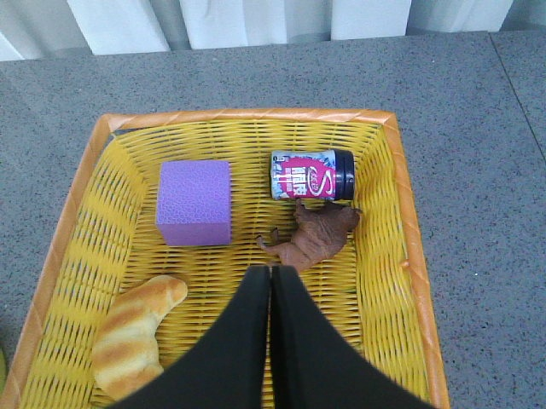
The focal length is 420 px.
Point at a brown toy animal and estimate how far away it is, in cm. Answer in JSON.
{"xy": [319, 238], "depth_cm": 37.0}
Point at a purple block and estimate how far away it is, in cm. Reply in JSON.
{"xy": [194, 195], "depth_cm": 35.9}
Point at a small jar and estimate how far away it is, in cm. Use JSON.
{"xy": [305, 175], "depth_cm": 38.7}
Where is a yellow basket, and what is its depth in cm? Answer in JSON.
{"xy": [370, 290], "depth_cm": 35.8}
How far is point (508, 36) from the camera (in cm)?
53.6
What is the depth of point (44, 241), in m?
0.419
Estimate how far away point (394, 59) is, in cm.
52.4
